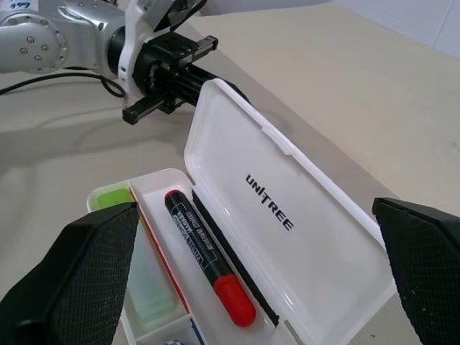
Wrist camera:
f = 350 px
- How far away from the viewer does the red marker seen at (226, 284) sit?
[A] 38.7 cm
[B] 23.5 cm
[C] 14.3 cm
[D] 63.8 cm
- B
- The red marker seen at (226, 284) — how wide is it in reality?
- 1.7 cm
